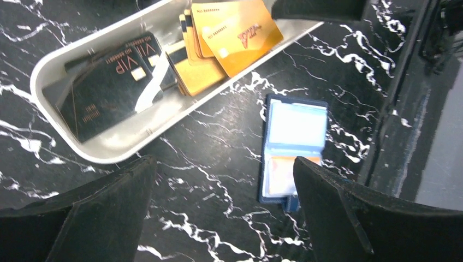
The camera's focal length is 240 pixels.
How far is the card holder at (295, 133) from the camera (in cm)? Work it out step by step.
Actual span ~ 16.7 cm
Edge pixels: (288, 211), (297, 97)
Apparent span = sqrt((297 - 288)**2 + (211 - 97)**2) = 114 px
Distance from the camera = focal length * actual span / apparent span = 240 * 16.7 / 114 = 35.2 cm
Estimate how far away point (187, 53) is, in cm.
24.8
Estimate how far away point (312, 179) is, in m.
0.117
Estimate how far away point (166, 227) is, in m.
0.299
